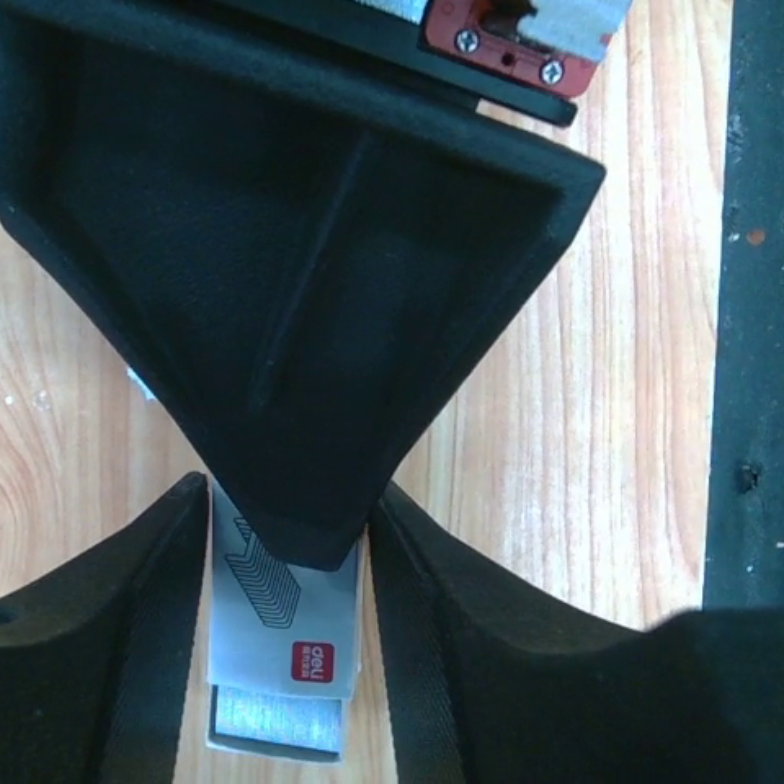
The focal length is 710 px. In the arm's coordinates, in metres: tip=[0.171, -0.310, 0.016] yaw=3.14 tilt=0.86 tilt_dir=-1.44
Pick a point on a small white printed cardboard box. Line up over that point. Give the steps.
Small white printed cardboard box: pixel (285, 613)
Where the gripper would land: (286, 486)
Gap right in the image ≈ 0.002 m
Gap up in the image ≈ -0.024 m
Image right, in the arm's axes = (cos(yaw), sin(yaw)) = (cos(3.14), sin(3.14)) = (-1.000, 0.002)
Image up, in the arm's axes = (-sin(yaw), cos(yaw)) = (-0.002, -1.000)
Move = gap right × image right + gap up × image up = 0.002 × (-1.000, 0.002) + (-0.024) × (-0.002, -1.000) = (-0.002, 0.024) m
New position = tip + move = (0.171, -0.310) + (-0.002, 0.024) = (0.169, -0.286) m
Length of the move = √((-0.002)² + 0.024²) = 0.024 m
Lined up to begin with (within 0.02 m)? 0.024 ≥ 0.02, so no
